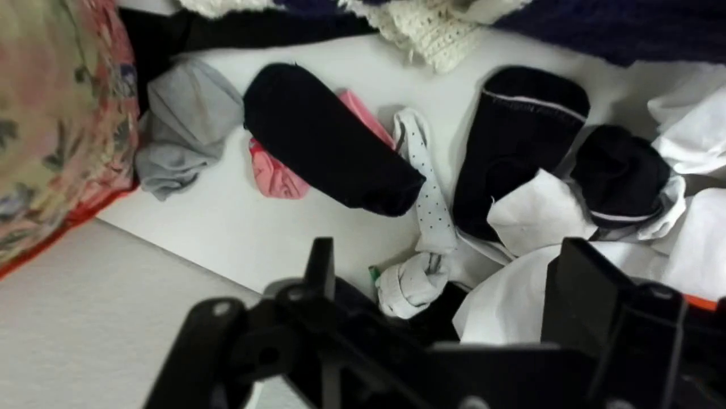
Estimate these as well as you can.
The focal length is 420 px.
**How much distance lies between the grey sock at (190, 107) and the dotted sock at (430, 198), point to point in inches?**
8.7 in.

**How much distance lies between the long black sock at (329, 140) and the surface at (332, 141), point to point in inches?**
0.1 in.

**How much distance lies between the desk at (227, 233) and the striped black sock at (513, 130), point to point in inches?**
12.3 in.

